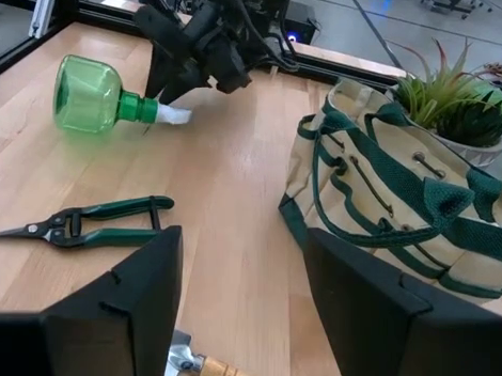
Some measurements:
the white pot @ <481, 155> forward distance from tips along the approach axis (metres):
0.234
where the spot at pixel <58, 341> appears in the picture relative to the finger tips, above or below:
below
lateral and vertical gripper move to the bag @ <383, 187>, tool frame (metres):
right 0.109 and down 0.032
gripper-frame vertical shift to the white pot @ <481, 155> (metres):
down 0.036
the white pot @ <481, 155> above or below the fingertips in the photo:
above
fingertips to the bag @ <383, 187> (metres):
0.177
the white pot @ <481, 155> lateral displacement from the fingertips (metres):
right 0.251
